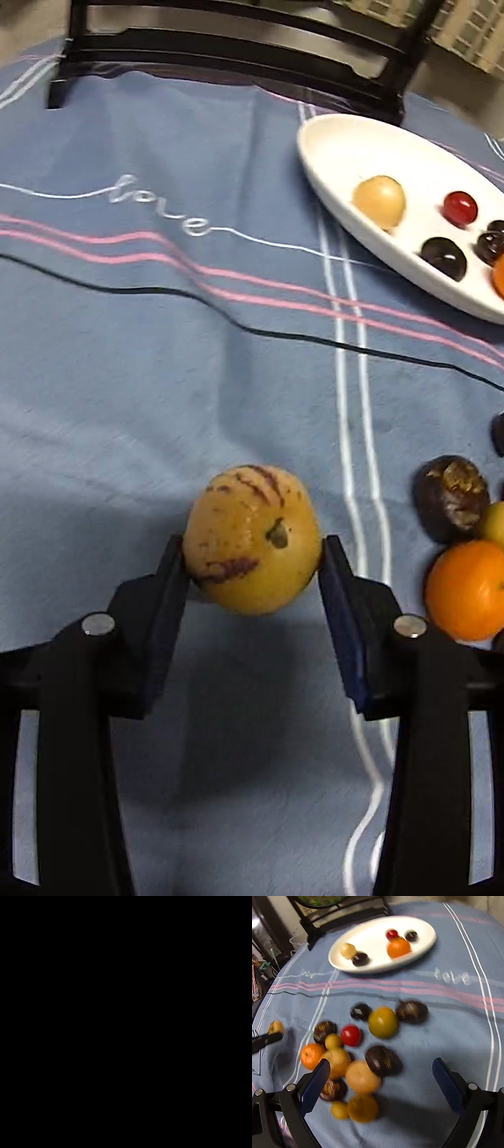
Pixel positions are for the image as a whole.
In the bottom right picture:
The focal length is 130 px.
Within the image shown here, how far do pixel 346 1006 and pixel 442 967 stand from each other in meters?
0.193

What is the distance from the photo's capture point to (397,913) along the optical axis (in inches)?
13.96

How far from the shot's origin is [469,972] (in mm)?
181

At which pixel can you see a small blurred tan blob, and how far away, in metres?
(275, 1027), 0.200 metres

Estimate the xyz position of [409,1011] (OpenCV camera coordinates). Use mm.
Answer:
(38, -13, 155)

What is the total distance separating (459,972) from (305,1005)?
1.088ft

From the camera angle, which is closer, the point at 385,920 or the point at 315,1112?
the point at 315,1112

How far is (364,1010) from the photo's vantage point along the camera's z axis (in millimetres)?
198

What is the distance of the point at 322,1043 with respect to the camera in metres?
0.200

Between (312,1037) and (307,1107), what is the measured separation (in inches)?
7.27

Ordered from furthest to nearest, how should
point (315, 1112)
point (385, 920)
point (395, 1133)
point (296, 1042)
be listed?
point (385, 920) > point (296, 1042) > point (315, 1112) > point (395, 1133)

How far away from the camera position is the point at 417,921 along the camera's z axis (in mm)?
258

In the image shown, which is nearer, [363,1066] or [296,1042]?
[363,1066]

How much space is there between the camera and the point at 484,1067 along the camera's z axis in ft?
0.390

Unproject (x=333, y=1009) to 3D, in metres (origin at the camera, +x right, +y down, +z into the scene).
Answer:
(-0.085, -0.023, 0.241)

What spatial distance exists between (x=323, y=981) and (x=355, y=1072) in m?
0.241

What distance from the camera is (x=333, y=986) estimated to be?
0.270 metres

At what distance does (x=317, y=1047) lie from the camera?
183 millimetres
